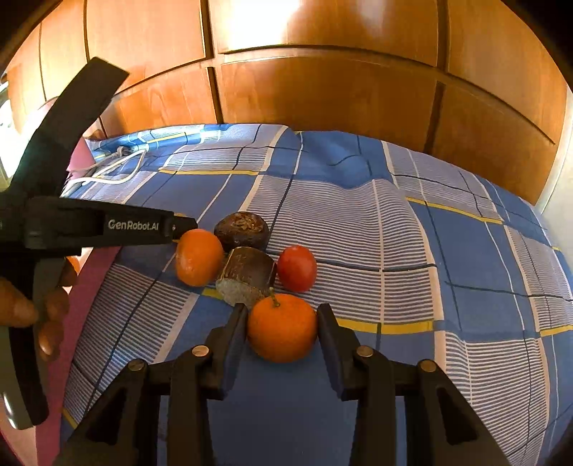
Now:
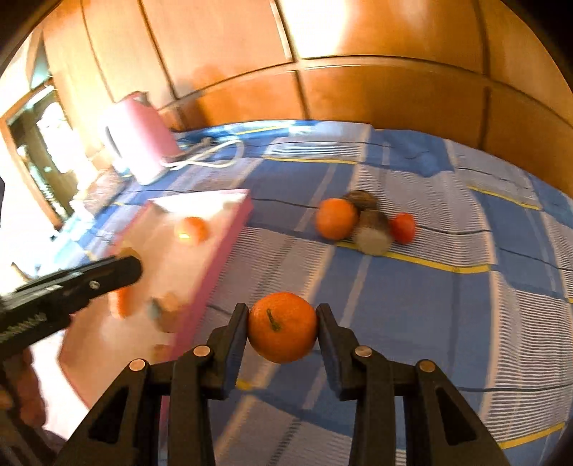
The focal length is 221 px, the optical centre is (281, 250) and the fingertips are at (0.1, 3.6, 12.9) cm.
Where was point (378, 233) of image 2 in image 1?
[241, 286]
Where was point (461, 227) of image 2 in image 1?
[391, 260]
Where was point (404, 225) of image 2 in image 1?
[298, 266]
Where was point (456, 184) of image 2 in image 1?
[390, 197]
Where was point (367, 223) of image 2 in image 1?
[229, 271]
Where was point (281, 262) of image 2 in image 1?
[137, 317]
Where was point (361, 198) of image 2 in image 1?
[241, 226]
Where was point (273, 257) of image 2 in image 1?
[131, 309]
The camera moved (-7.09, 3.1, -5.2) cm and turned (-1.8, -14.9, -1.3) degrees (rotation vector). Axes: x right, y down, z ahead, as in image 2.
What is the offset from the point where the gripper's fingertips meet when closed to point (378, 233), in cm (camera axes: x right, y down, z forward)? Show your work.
Same point in image 1: (241, 286)
Lens distortion: too large to triangulate
Depth by eye ≈ 17.5 cm
Right of the camera ≈ 8.2 cm
Down from the camera ≈ -1.4 cm
Offset = (right, down, depth) - fingertips = (8.2, -1.4, 17.5) - (0.1, 3.6, 12.9) = (8.1, -5.0, 4.6) cm
Would closing now pinch that exact spot? no
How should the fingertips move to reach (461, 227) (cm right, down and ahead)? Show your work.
Same point in image 1: (391, 260)
Lens distortion: too large to triangulate
Depth by eye ≈ 17.9 cm
Right of the camera ≈ 19.4 cm
Down from the camera ≈ -2.5 cm
Offset = (right, down, depth) - fingertips = (19.4, -2.5, 17.9) - (0.1, 3.6, 12.9) = (19.3, -6.1, 5.0) cm
Would closing now pinch that exact spot? no
